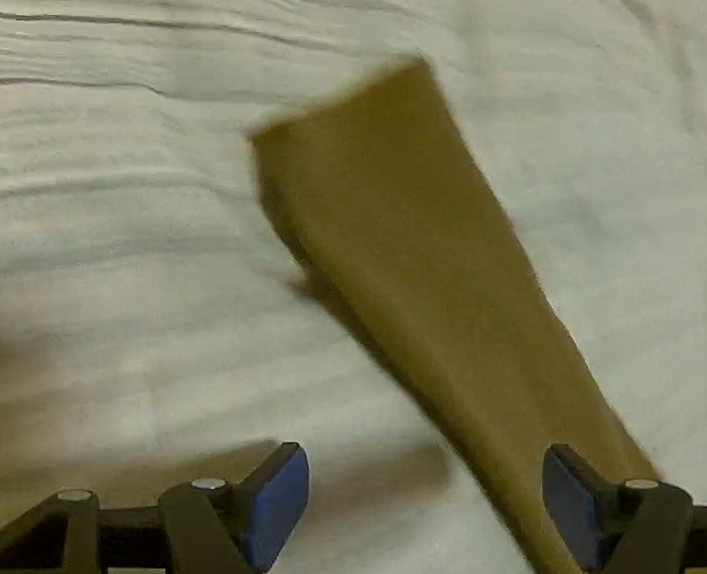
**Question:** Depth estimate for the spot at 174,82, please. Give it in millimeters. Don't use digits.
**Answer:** one hundred eighty-two millimetres

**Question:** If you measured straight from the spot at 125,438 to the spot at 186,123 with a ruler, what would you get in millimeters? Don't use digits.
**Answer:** ninety-five millimetres

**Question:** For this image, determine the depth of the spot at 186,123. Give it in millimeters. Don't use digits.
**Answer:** one hundred eighty-two millimetres

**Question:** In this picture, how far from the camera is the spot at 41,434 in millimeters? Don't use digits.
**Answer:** one hundred thirty-seven millimetres

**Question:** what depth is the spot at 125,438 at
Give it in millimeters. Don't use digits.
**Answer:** one hundred forty-six millimetres

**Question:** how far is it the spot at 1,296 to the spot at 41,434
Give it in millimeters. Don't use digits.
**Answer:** thirty-six millimetres

